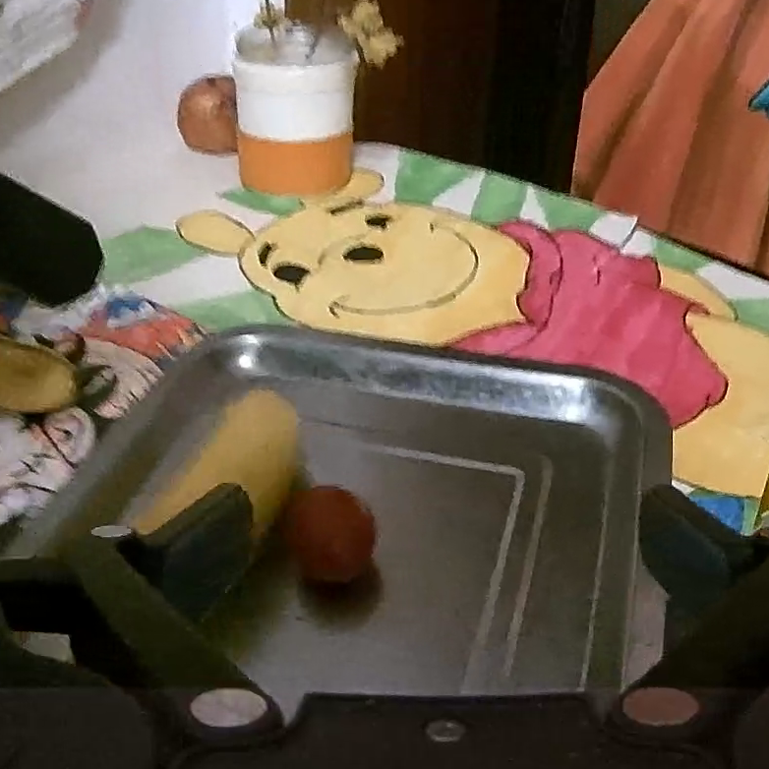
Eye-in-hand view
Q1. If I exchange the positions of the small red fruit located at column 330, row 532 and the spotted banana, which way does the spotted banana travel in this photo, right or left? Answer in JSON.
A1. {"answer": "right"}

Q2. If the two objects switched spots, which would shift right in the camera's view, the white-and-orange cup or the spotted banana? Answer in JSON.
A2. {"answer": "the spotted banana"}

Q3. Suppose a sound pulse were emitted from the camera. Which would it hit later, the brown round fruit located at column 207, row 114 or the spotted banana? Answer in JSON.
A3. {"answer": "the brown round fruit"}

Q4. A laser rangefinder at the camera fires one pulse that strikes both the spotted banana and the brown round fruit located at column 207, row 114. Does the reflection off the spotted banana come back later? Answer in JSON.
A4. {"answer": "no"}

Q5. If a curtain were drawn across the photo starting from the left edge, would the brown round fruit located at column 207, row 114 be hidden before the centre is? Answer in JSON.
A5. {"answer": "yes"}

